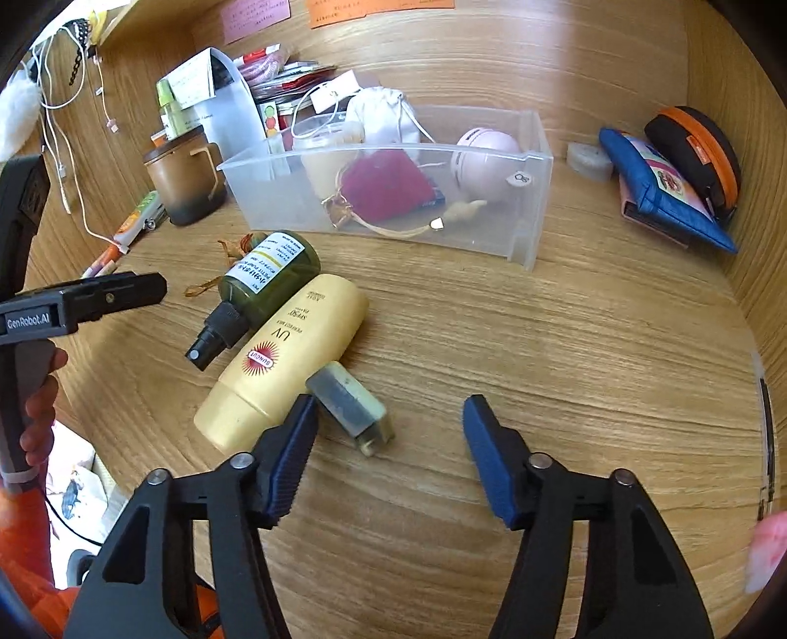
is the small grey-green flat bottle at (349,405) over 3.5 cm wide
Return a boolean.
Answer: false
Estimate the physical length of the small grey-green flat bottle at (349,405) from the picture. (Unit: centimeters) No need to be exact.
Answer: 4 cm
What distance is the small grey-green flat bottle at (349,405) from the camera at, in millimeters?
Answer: 108 mm
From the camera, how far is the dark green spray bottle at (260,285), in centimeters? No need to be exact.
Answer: 15 cm
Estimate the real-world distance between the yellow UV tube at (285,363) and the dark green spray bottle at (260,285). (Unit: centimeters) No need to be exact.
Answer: 5 cm
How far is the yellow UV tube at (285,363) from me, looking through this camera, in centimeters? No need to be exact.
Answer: 12 cm
